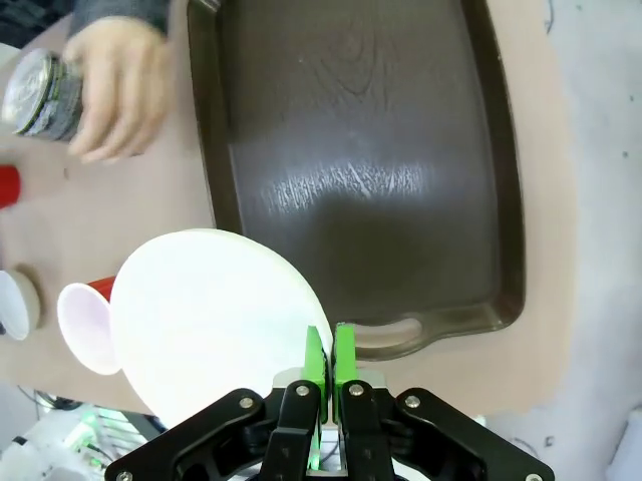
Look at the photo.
Say which is nearer to the lens: the spot at pixel (x=208, y=60) or the spot at pixel (x=15, y=291).
The spot at pixel (x=208, y=60)
If you measured from the camera, how much farther would the spot at pixel (x=263, y=331) be than the spot at pixel (x=470, y=465)?
Roughly 0.07m
Is the spot at pixel (x=552, y=388) in front of the spot at pixel (x=282, y=299), as seen from the camera?
No
how far away is the spot at pixel (x=263, y=331) from the spot at pixel (x=15, y=291)
Roughly 0.50m
